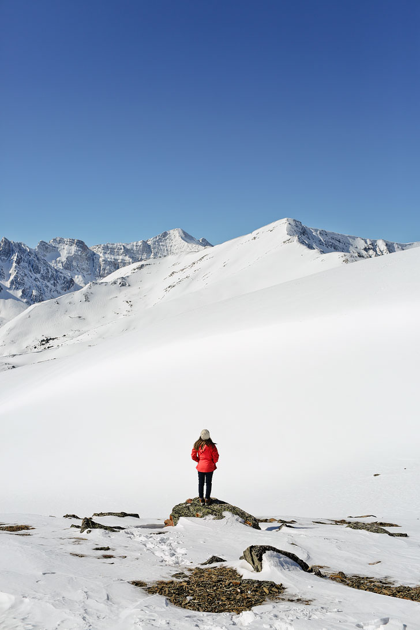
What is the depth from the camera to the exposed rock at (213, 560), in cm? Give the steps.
Edges: (200, 564), (225, 560)
Real span parallel to the image plane ≈ 31.2 cm
Span in the image = √((225 - 200)² + (564 - 560)²) = 25 px
Focal length ≈ 440 px
Distance from the camera = focal length · real span / span in the image = 440 · 31.2 / 25 = 549.1 cm
